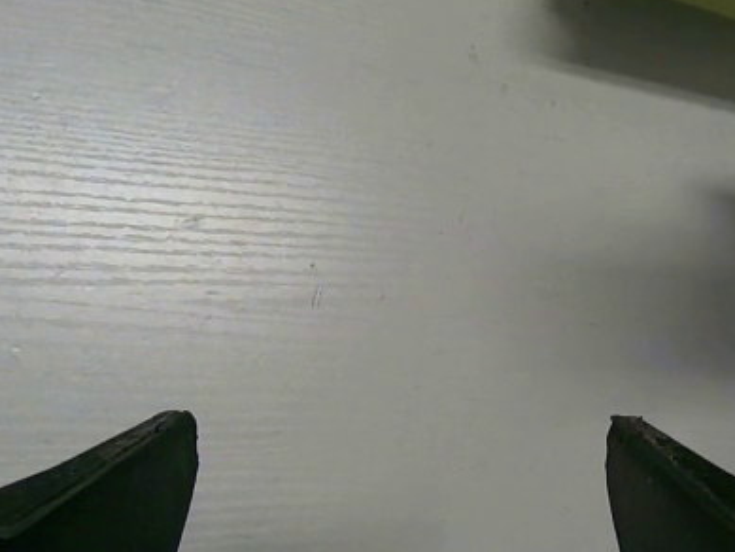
Input: how far between the spot at column 562, row 17 and the spot at column 546, row 6
Use cm. Return JSON.
Output: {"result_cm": 1}
Input: Is distance camera to the spot at column 546, row 6 smaller than 10 centimeters? Return JSON.
Output: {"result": false}
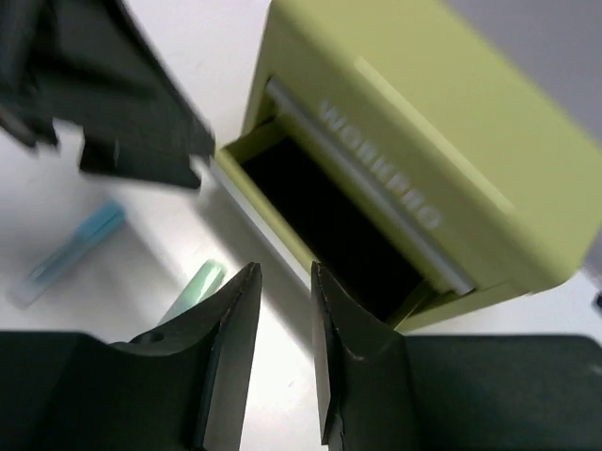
Input: how far between the spot at column 479, row 178 and the spot at column 263, row 68
Use cm. Return JSON.
Output: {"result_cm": 19}
Input: Is distance camera to the spot at column 527, row 266 smaller than 40 centimeters? Return JSON.
Output: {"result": true}
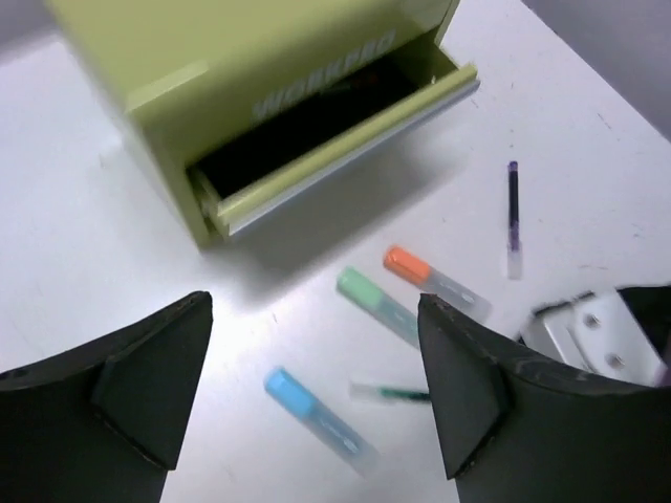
Input: how far between the spot at column 420, row 467 and the spot at column 537, row 131
Use cm. Return JSON.
Output: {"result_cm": 41}
Input: Is distance camera to the spot at column 304, row 433 smaller than 54 centimeters? Return JSON.
Output: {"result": true}
